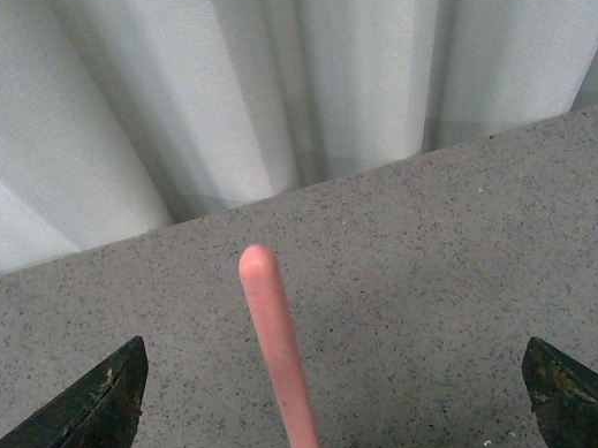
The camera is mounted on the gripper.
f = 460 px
Q: How far from the camera would you say the salmon-pink chopstick at 285,380 is?
A: 50 mm
B: 98 mm
A: B
Q: Please tell me the depth of point 500,46 as seen from the camera.
A: 344 mm
B: 179 mm
A: A
Q: what is distance of point 55,276 to the camera
A: 351 mm
B: 187 mm
C: 1243 mm
D: 661 mm
A: A
Q: Of point 490,146 and point 101,174, is the latter farther from the camera?
A: Yes
B: No
A: B
Q: i need the depth for point 379,271
A: 317 mm
B: 98 mm
C: 54 mm
D: 176 mm
A: A
